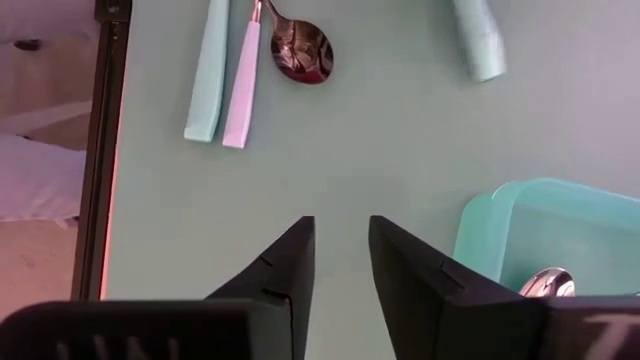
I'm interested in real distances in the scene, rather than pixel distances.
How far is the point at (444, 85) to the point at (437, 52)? approx. 0.024 m
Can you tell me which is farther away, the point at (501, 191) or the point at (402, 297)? the point at (501, 191)
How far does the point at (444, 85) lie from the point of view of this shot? approx. 0.227 m
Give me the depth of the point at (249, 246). approx. 0.222 m
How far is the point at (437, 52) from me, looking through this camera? approx. 0.228 m
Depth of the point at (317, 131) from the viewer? approx. 0.225 m
